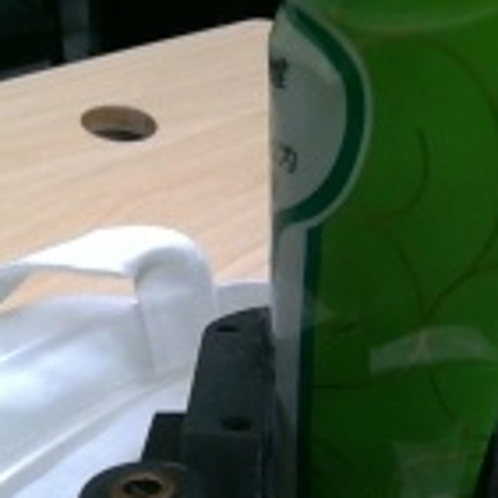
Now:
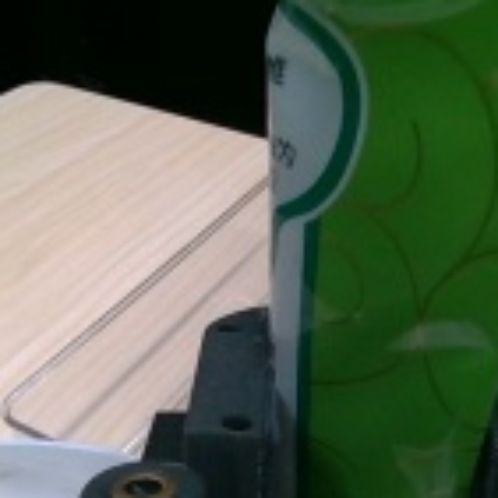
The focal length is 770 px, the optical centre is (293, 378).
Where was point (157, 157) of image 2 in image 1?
hidden
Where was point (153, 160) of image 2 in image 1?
hidden
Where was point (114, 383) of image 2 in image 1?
hidden
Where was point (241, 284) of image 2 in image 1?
hidden
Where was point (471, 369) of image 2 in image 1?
on the gripper
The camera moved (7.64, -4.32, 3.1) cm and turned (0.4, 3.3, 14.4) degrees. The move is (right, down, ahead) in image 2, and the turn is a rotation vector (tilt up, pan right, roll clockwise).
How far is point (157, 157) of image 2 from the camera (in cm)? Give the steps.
Same point in image 1: hidden, so can't triangulate
Depth: about 55.7 cm
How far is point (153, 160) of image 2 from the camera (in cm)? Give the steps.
Same point in image 1: hidden, so can't triangulate
Depth: about 55.4 cm
